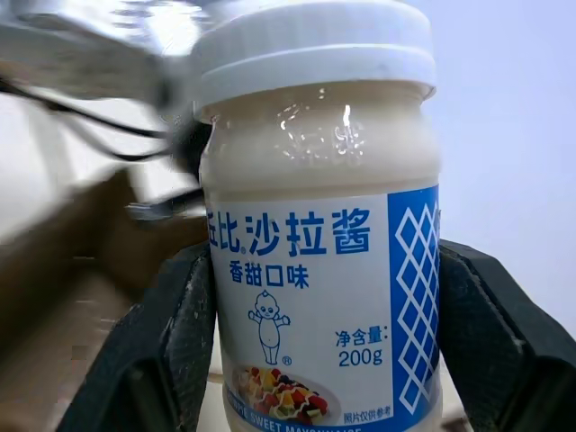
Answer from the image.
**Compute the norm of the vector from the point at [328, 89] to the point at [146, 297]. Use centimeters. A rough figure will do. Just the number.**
5

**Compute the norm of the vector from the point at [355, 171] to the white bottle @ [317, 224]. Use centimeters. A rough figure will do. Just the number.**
1

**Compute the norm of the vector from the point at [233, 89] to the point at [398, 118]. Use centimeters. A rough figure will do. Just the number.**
3

